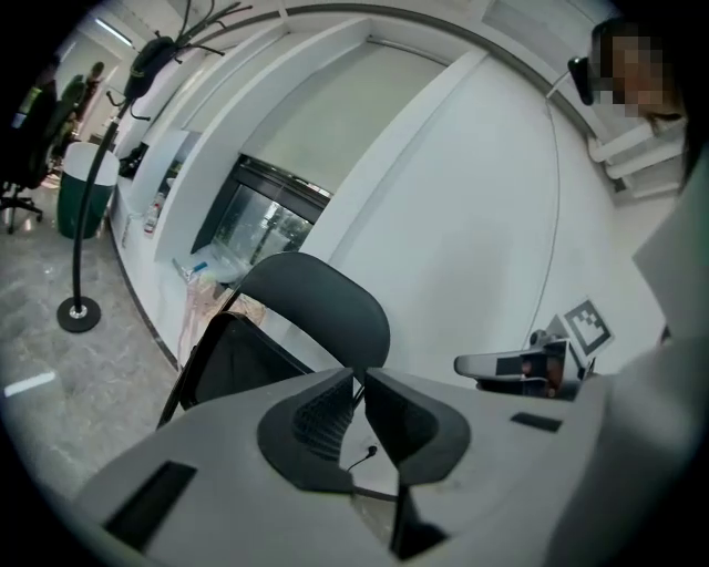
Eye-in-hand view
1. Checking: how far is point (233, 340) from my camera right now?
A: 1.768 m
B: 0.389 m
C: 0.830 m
B
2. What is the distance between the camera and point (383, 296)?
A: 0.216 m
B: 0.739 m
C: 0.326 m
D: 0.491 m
D
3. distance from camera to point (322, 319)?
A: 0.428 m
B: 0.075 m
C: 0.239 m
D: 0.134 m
A
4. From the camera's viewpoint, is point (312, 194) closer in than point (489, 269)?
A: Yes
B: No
B
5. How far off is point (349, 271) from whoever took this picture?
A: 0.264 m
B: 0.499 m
B
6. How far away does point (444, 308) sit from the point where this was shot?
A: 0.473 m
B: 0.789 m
A
